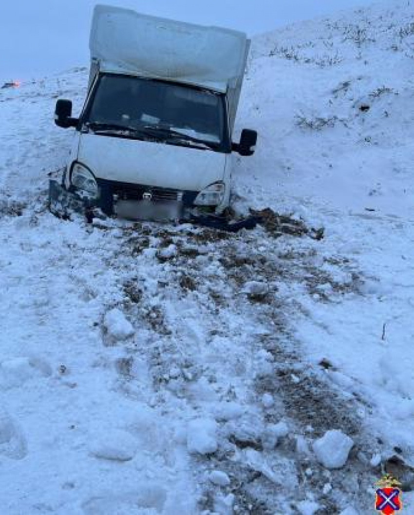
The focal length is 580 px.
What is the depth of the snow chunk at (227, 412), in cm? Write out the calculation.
Opposite edges: (215, 410), (244, 411)
Actual size ≈ 20.3 cm
Apparent size = √((244 − 215)² + (411 − 410)²) = 29 px
Depth = focal length × actual size ÷ apparent size = 580 × 20.3 ÷ 29 = 406.0 cm
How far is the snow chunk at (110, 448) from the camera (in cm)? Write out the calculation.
Opposite edges: (90, 446), (136, 446)
Actual size ≈ 28.1 cm
Apparent size = 136 − 90 = 46 px
Depth = focal length × actual size ÷ apparent size = 580 × 28.1 ÷ 46 = 354.3 cm
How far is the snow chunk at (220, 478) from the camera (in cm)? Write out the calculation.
Opposite edges: (209, 474), (230, 481)
Actual size ≈ 13.0 cm
Apparent size = √((230 − 209)² + (481 − 474)²) = 22 px
Depth = focal length × actual size ÷ apparent size = 580 × 13.0 ÷ 22 = 342.7 cm
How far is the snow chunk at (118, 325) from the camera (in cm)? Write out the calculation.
Opposite edges: (110, 310), (124, 339)
Actual size ≈ 27.4 cm
Apparent size = √((124 − 110)² + (339 − 310)²) = 32 px
Depth = focal length × actual size ÷ apparent size = 580 × 27.4 ÷ 32 = 496.6 cm
